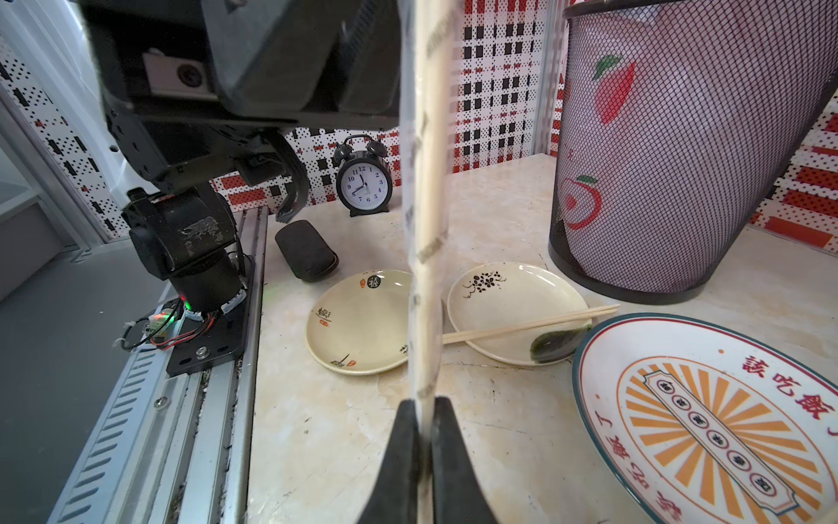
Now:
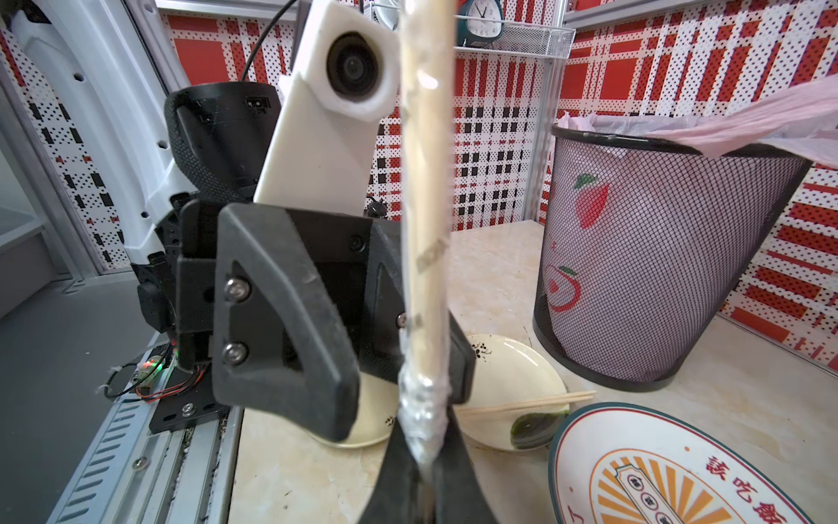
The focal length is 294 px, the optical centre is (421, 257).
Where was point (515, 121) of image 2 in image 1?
[520, 40]
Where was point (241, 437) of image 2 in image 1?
[257, 375]
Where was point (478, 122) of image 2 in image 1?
[479, 44]
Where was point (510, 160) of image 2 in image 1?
[516, 88]
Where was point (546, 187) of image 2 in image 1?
[557, 115]
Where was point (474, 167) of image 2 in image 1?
[477, 98]
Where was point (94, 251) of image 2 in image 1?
[95, 220]
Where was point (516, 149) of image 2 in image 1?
[522, 75]
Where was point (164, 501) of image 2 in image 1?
[188, 434]
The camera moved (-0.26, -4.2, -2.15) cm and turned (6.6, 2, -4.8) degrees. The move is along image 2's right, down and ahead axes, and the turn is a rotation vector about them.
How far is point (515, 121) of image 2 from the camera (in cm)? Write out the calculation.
Match in image 1: (520, 40)
Lens distortion: small, but non-square pixels can throw off triangulation
Depth by eye ~ 78.2 cm
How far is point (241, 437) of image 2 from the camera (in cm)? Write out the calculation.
Match in image 1: (257, 375)
Lens distortion: small, but non-square pixels can throw off triangulation
Depth by eye ~ 30.0 cm
